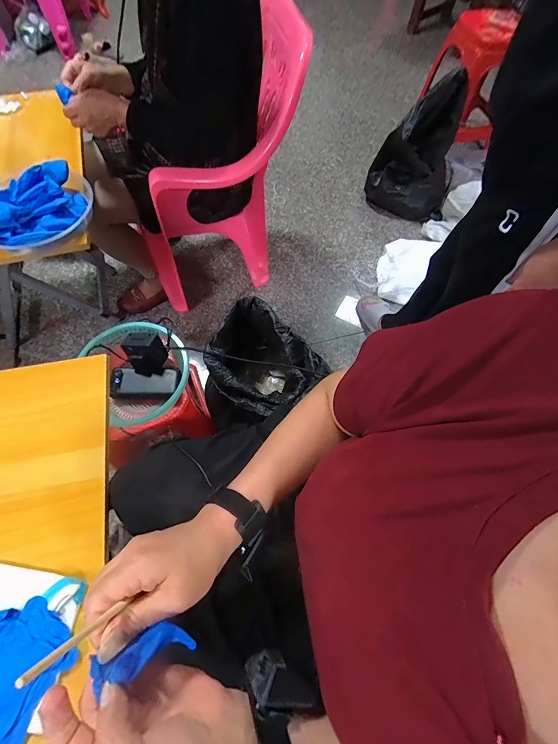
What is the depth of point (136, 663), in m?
0.251
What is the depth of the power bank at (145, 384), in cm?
76.6
